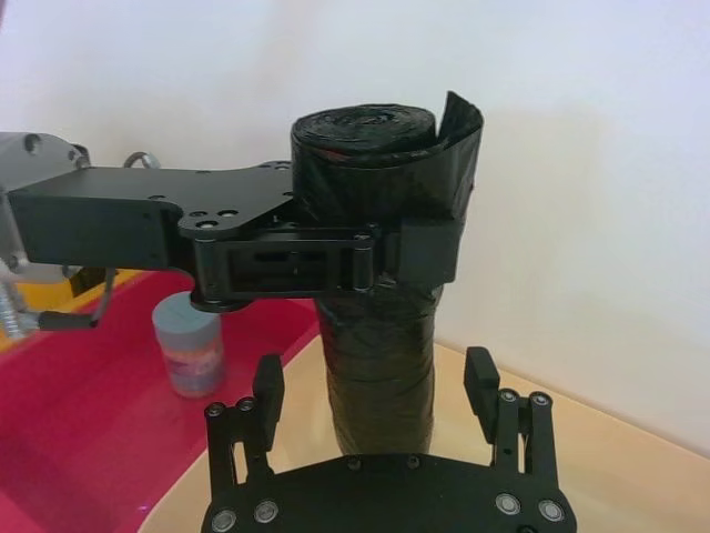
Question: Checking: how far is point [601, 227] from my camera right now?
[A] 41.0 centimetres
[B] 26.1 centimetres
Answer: [B] 26.1 centimetres

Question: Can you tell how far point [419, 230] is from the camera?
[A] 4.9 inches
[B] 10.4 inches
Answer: [A] 4.9 inches

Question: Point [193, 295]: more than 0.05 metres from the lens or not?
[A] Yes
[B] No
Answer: [A] Yes

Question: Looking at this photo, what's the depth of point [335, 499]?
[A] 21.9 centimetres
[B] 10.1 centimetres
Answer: [B] 10.1 centimetres

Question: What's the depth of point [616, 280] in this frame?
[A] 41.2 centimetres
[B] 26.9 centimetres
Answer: [B] 26.9 centimetres

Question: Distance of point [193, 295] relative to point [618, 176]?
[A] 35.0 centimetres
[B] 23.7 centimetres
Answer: [B] 23.7 centimetres

